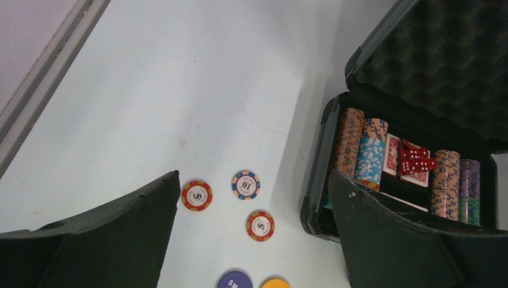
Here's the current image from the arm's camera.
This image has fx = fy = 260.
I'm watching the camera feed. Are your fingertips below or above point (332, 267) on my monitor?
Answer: Above.
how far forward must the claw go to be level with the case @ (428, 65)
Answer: 22.6 centimetres.
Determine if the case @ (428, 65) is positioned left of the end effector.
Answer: No.
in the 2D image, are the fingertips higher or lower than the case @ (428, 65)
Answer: Lower.
